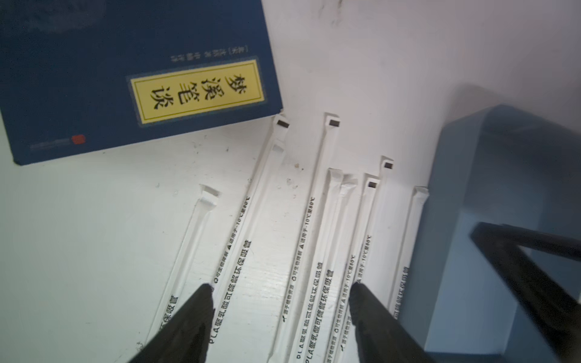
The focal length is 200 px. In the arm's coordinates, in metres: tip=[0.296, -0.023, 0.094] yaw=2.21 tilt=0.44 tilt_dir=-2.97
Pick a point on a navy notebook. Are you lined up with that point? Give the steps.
Navy notebook: at (116, 73)
Where the gripper would land: (267, 230)
Offset right in the picture: about -0.106 m
Offset up in the picture: about 0.116 m
Picture right, in the arm's axes = (cos(yaw), sin(yaw)) = (cos(2.21), sin(2.21)) = (-0.597, 0.803)
Picture up, in the arm's axes = (-sin(yaw), cos(yaw)) = (-0.803, -0.597)
Move = offset right * picture right + offset up * picture up = -0.106 * (-0.597, 0.803) + 0.116 * (-0.803, -0.597) = (-0.030, -0.154) m
New position = tip + move = (0.296, -0.023) + (-0.030, -0.154) = (0.266, -0.177) m
Distance to move = sqrt((-0.030)^2 + (-0.154)^2) = 0.157 m
Lined up (within 0.02 m)? 0.157 >= 0.02, so no
